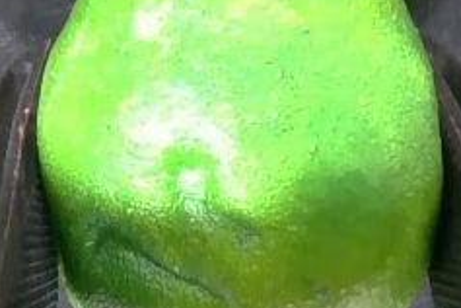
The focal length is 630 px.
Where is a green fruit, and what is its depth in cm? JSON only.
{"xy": [238, 129], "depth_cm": 7.9}
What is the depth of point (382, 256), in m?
0.09
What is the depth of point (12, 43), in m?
0.12
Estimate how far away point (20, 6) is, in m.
0.12
